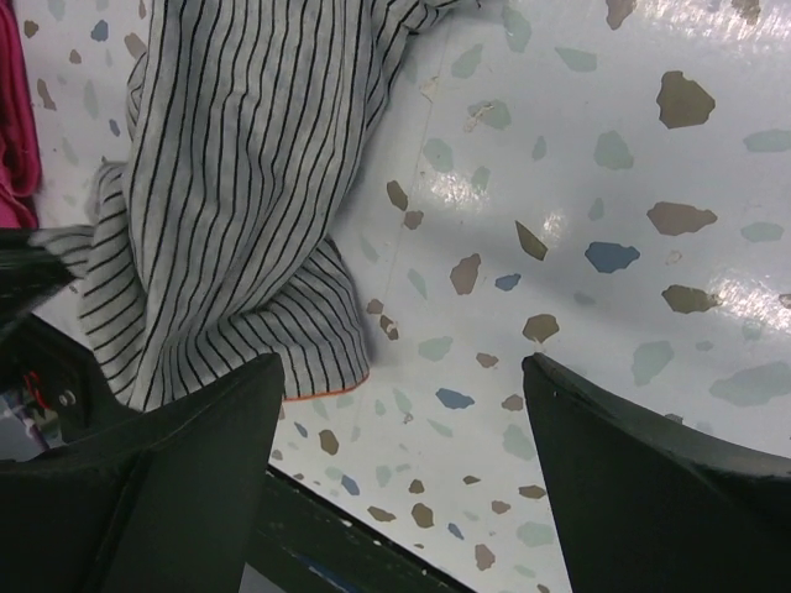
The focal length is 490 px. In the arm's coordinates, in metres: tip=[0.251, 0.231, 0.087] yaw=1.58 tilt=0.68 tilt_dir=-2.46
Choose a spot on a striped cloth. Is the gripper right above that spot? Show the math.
Striped cloth: pixel (207, 262)
Spot straight below the gripper: (481, 289)
Offset right in the picture ≈ -0.097 m
Offset up in the picture ≈ 0.016 m
Picture right, in the arm's axes = (cos(yaw), sin(yaw)) = (cos(1.58), sin(1.58)) = (-0.009, 1.000)
Picture up, in the arm's axes = (-sin(yaw), cos(yaw)) = (-1.000, -0.009)
Move = offset right × picture right + offset up × picture up = -0.097 × (-0.009, 1.000) + 0.016 × (-1.000, -0.009) = (-0.015, -0.097) m
Target = tip + move = (0.251, 0.231) + (-0.015, -0.097) = (0.236, 0.134) m
Length of the move = √((-0.015)² + (-0.097)²) = 0.098 m
Lined up (within 0.02 m)? 0.098 ≥ 0.02, so no
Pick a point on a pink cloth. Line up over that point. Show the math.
Pink cloth: pixel (20, 166)
Spot straight below the gripper: (481, 289)
Offset right in the picture ≈ -0.319 m
Offset up in the picture ≈ 0.041 m
Picture right, in the arm's axes = (cos(yaw), sin(yaw)) = (cos(1.58), sin(1.58)) = (-0.009, 1.000)
Picture up, in the arm's axes = (-sin(yaw), cos(yaw)) = (-1.000, -0.009)
Move = offset right × picture right + offset up × picture up = -0.319 × (-0.009, 1.000) + 0.041 × (-1.000, -0.009) = (-0.038, -0.319) m
Target = tip + move = (0.251, 0.231) + (-0.038, -0.319) = (0.213, -0.088) m
Length of the move = √((-0.038)² + (-0.319)²) = 0.321 m
Lined up already (within 0.02 m)? 0.321 ≥ 0.02, so no
